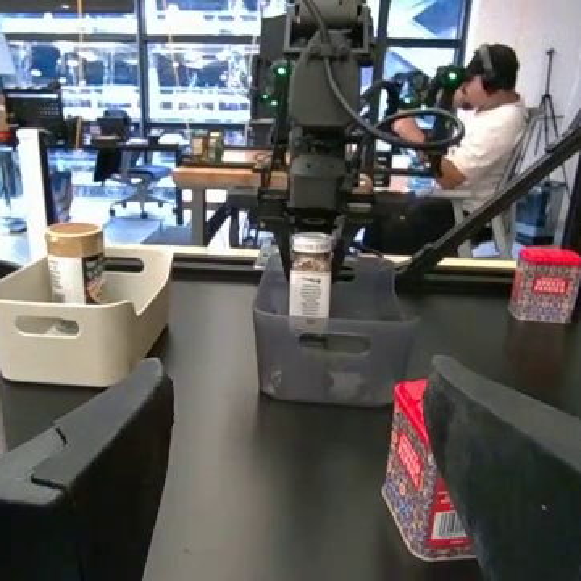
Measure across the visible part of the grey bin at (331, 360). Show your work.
Real size ≈ 14.0 cm
Edge pixels: (255, 328), (414, 334)
Size in pixels = √((414 - 255)² + (334 - 328)²) = 159 px
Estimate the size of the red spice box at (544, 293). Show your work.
Real size ≈ 9.5 cm
Edge pixels: (539, 320), (554, 249)
Size in pixels = √((554 - 539)² + (320 - 249)²) = 73 px
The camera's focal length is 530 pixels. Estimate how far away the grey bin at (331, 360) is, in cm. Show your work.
Distance = focal length · real size / size in pixels = 530 · 14.0 / 159 = 46.7 cm
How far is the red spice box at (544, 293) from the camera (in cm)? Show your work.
Distance = focal length · real size / size in pixels = 530 · 9.5 / 73 = 69.0 cm
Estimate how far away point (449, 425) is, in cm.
9.3
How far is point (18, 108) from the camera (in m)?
3.278
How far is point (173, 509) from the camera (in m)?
0.362
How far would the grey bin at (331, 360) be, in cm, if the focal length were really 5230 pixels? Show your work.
Distance = focal length · real size / size in pixels = 5230 · 14.0 / 159 = 460.5 cm
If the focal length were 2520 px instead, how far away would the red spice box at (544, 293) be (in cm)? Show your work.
Distance = focal length · real size / size in pixels = 2520 · 9.5 / 73 = 327.9 cm
